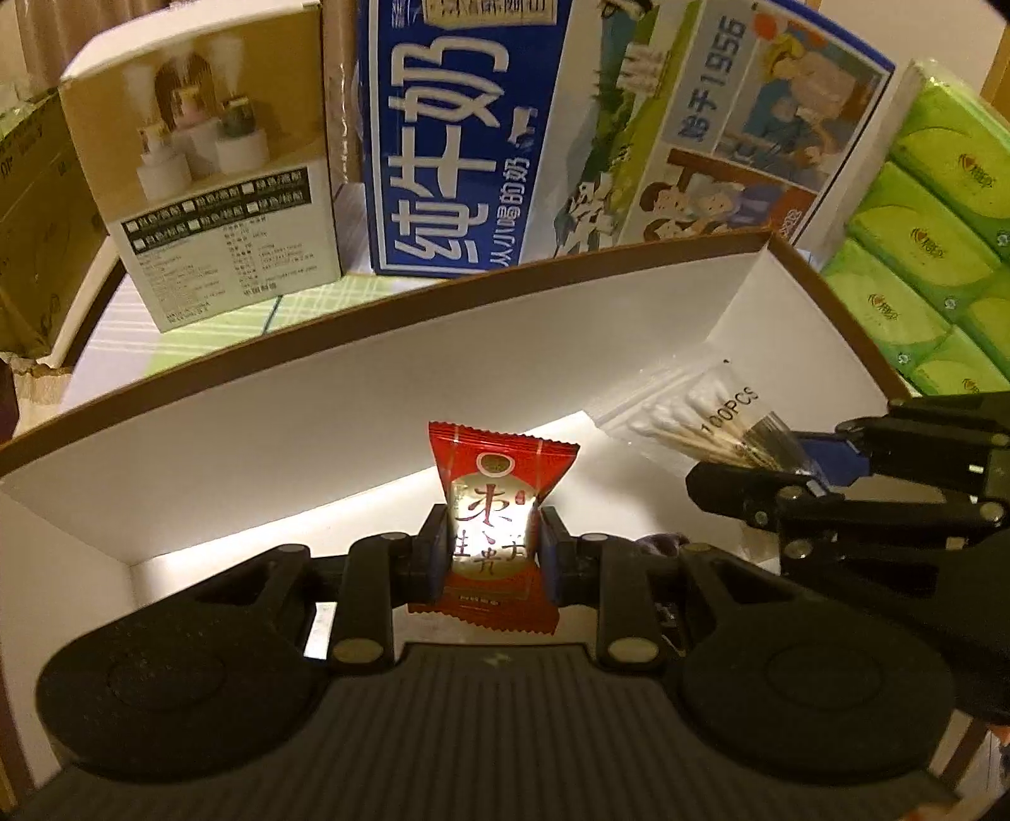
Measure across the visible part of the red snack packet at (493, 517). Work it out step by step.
Physical span ≈ 6.2 cm
Endpoints: (481, 626), (504, 434)
Span in the image = √((504 − 481)² + (626 − 434)²) = 193 px
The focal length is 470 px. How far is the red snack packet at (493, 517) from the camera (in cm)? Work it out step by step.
Distance from the camera = focal length × physical span / span in the image = 470 × 6.2 / 193 = 15.1 cm
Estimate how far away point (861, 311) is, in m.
0.31
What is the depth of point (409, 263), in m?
0.28
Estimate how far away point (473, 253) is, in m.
0.28
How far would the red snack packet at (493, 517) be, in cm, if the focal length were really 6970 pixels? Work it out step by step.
Distance from the camera = focal length × physical span / span in the image = 6970 × 6.2 / 193 = 223.9 cm
